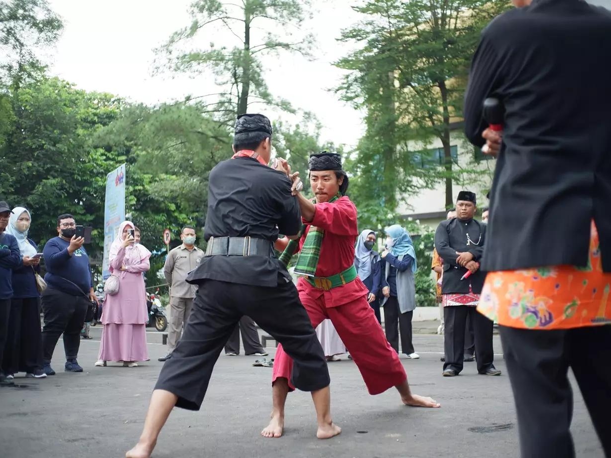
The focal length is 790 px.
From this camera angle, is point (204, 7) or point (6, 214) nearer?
point (6, 214)

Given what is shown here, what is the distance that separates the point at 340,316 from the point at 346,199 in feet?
2.95

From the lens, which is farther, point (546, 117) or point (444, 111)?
point (444, 111)

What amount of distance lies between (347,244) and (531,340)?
332cm

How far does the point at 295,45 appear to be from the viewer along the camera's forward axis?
1120 inches

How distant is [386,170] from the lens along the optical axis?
90.9 ft

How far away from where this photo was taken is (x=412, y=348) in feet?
40.3

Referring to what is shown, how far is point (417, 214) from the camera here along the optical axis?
38234 millimetres

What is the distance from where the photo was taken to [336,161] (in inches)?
241

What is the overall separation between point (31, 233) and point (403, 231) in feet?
101

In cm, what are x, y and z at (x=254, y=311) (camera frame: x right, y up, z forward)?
(-31, -50, 477)

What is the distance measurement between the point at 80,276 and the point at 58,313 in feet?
1.87

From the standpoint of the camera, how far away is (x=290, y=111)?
29.2m

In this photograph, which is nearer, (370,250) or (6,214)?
(6,214)

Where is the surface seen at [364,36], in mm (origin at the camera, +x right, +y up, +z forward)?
(2038, 6619, 27225)

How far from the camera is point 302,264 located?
577 cm

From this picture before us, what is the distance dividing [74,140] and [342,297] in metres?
38.3

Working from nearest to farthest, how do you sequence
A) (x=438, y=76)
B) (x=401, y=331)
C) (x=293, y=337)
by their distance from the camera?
(x=293, y=337) → (x=401, y=331) → (x=438, y=76)

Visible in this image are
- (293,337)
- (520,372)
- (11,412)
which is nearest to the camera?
(520,372)

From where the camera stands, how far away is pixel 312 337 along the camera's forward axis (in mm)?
5027

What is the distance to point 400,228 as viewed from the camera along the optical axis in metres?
12.9

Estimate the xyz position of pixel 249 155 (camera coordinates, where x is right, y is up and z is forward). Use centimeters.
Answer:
(-36, 47, 507)

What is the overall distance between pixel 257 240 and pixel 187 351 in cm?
78
